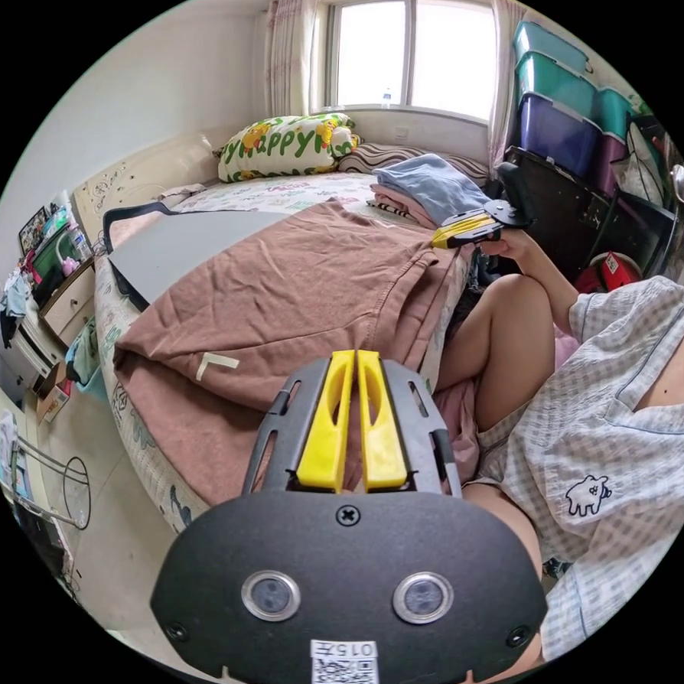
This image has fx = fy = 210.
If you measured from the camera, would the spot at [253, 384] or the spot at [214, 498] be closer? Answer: the spot at [214, 498]
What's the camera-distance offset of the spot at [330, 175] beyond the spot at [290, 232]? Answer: 78.1 centimeters
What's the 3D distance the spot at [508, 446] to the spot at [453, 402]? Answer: 21.4 centimeters
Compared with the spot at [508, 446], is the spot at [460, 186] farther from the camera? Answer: yes
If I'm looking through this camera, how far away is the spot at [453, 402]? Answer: 49.6 centimeters
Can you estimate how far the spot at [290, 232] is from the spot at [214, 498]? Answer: 43.1 centimeters
